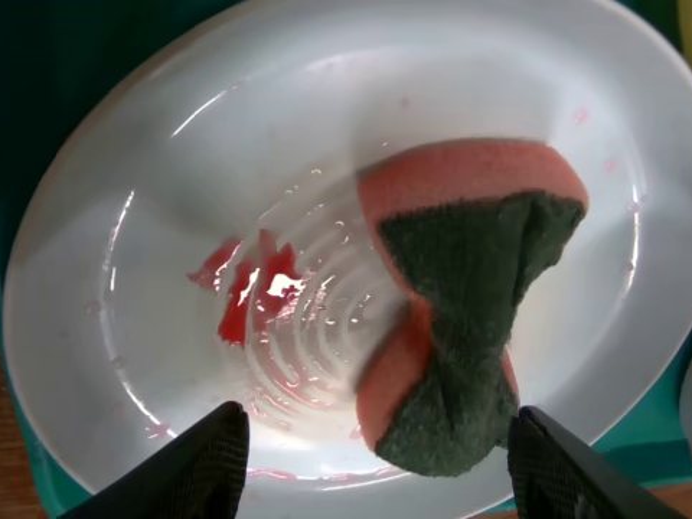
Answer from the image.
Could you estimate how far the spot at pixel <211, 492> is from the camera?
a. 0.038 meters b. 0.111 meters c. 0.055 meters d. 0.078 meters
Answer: d. 0.078 meters
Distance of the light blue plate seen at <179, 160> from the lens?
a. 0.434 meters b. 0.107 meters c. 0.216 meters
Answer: b. 0.107 meters
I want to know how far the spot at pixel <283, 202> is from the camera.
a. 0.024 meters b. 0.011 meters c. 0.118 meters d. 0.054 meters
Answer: c. 0.118 meters
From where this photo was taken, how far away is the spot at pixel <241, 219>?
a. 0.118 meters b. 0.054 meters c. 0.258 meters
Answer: a. 0.118 meters
